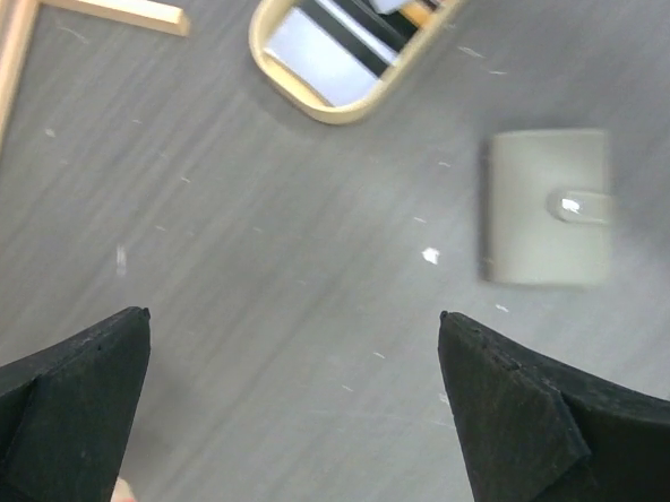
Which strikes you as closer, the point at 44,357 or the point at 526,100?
the point at 44,357

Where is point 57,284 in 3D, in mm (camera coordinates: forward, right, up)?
(381, -227, -27)

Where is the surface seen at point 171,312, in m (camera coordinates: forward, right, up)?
(0.376, -0.129, -0.049)

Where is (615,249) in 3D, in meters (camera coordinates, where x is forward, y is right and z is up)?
(0.359, 0.198, 0.001)

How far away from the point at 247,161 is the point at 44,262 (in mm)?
187

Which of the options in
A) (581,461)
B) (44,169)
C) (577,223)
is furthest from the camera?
(44,169)

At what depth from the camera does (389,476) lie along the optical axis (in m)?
0.364

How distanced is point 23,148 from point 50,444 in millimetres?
384

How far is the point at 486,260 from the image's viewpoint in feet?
1.193

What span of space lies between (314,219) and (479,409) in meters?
0.267

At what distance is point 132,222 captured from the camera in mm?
379

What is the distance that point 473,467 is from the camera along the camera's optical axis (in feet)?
0.394

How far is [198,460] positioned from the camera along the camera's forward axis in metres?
0.372

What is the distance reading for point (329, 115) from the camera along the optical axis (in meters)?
0.342

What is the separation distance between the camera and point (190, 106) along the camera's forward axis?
379 mm

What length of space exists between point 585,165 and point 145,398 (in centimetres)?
36.3

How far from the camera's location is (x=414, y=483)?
0.363 meters

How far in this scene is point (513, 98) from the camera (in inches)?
14.38

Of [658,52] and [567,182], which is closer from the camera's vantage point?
[567,182]

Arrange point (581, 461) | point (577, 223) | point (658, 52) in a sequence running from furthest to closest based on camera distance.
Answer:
point (658, 52), point (577, 223), point (581, 461)

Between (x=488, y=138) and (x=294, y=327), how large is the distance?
0.200m

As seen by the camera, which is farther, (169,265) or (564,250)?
(169,265)

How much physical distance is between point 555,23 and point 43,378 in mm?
399
